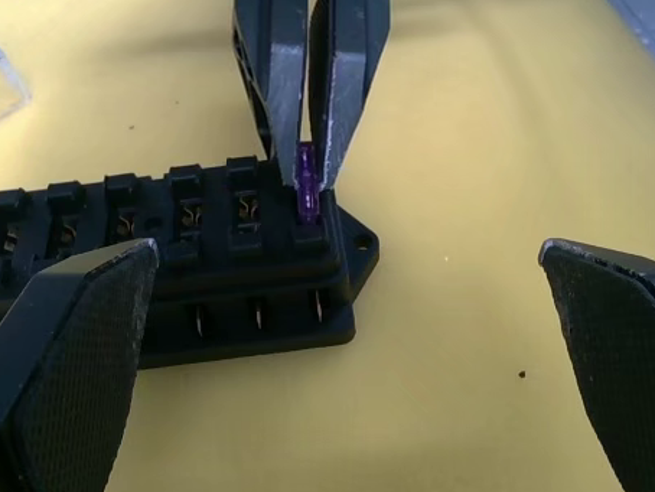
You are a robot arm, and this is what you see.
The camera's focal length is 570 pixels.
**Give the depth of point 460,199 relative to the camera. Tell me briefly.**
The z-distance from the camera to point 460,199 is 0.166 m.

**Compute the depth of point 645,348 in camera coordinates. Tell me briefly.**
Looking through the camera, point 645,348 is about 0.076 m away.

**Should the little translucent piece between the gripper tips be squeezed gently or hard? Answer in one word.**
Gently

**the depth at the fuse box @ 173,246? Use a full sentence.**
The estimated depth of the fuse box @ 173,246 from the camera is 0.130 m.

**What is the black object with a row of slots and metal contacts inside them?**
A fuse box

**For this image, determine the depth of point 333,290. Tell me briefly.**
Judging by eye, point 333,290 is 0.136 m from the camera.

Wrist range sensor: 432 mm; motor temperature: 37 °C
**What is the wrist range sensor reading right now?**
The wrist range sensor reads 432 mm.

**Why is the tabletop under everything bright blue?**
The tabletop isn't blue; it is yellow.

